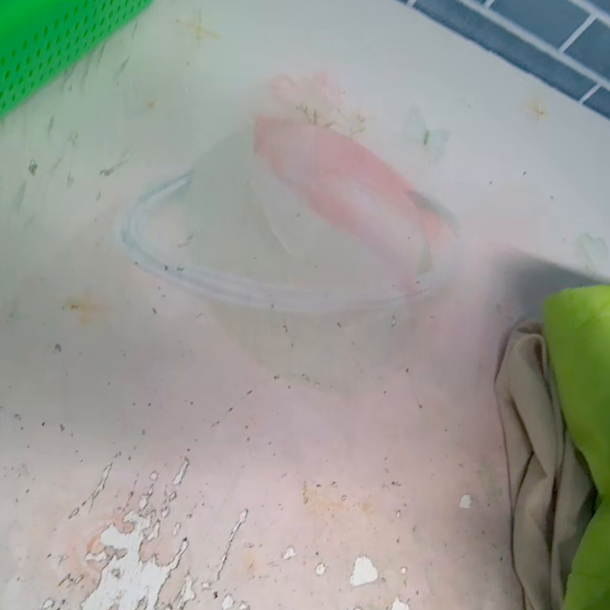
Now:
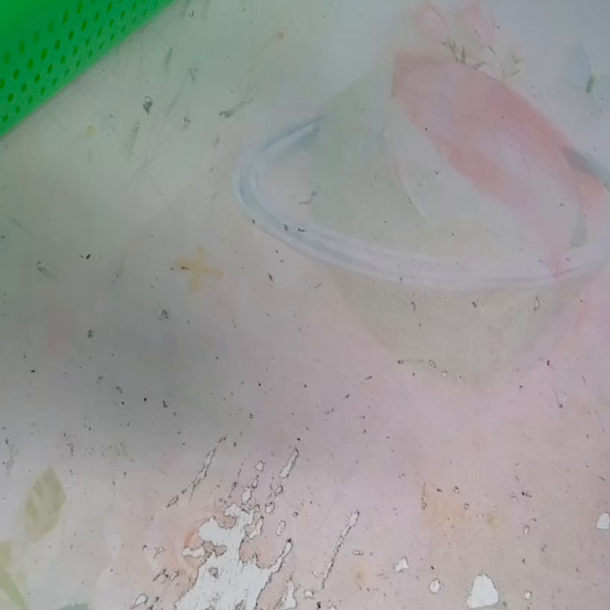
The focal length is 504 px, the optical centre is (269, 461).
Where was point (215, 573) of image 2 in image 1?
[118, 574]
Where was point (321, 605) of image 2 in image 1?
[218, 594]
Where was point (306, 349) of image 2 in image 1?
[191, 371]
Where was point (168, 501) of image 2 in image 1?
[69, 513]
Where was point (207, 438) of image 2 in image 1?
[103, 455]
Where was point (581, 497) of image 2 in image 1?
[444, 482]
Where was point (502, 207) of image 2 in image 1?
[358, 242]
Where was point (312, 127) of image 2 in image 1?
[185, 181]
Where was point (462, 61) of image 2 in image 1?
[315, 122]
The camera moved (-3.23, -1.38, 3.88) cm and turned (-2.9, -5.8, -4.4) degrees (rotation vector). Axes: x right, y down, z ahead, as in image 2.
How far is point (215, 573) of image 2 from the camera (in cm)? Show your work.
Same point in image 1: (118, 574)
Lens distortion: small, but non-square pixels can throw off triangulation
Depth by eye ≈ 25.2 cm
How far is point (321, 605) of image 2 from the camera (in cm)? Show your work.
Same point in image 1: (218, 594)
Lens distortion: small, but non-square pixels can throw off triangulation
Depth by eye ≈ 26.5 cm
